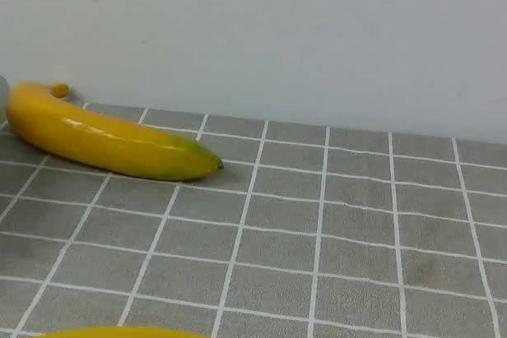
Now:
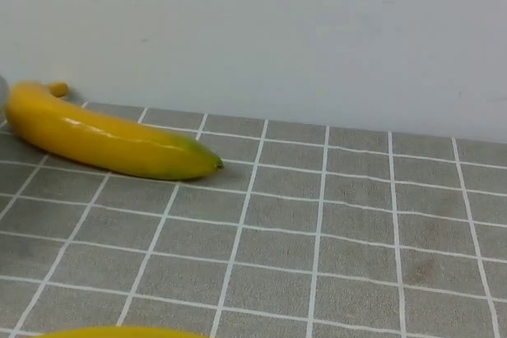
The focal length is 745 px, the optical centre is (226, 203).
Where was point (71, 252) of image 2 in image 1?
[72, 252]
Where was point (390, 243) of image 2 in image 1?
[391, 243]
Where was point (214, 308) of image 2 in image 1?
[215, 309]
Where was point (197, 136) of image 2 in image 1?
[198, 136]
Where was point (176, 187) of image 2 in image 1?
[177, 187]
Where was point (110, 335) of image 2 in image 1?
[111, 335]
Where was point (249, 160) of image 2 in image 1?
[250, 161]
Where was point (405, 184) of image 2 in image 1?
[405, 185]
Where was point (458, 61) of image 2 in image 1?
[459, 62]
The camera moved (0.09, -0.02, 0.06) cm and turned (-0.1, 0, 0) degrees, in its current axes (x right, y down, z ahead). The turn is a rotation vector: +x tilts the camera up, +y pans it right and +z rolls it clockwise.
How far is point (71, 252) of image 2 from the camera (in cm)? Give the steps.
In image 1: (72, 252)
Lens distortion: small
Corrected for the turn = (72, 252) rotated by (0.1, 0, 0) degrees = (72, 251)
Parallax in x = 72 - 71 = 1 px, too small to triangulate
Estimated depth: about 43.6 cm
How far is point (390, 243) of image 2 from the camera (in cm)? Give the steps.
In image 1: (391, 243)
Lens distortion: small
Corrected for the turn = (391, 243) rotated by (0.1, 0, 0) degrees = (391, 242)
Parallax in x = 391 - 390 = 1 px, too small to triangulate
Estimated depth: about 45.3 cm
